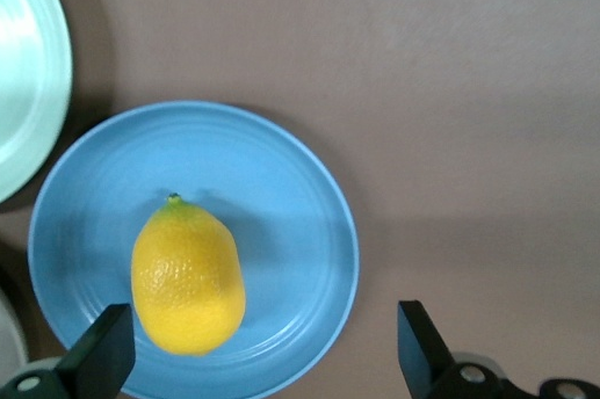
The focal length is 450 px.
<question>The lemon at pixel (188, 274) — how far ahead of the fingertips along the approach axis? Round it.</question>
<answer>about 3 inches</answer>
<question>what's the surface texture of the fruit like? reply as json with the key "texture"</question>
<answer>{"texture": "bumpy and dimpled"}</answer>
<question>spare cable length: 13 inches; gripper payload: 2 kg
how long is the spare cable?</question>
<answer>13 inches</answer>
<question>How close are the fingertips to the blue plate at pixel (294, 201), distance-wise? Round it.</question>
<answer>about 4 inches</answer>
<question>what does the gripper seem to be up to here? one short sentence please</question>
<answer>it seems to be either picking up a lemon from a plate or placing it there.</answer>
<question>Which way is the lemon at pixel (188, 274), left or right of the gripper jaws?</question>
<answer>left</answer>
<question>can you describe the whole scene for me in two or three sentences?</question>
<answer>a yellow lemon with a greenish tip sits on a round blue plate on a plain brownish surface. part of a pale mint plate shows at the top left, and a bit of something pale and rounded is at the lower left edge. two black gripper fingers come in from the bottom of the view.</answer>
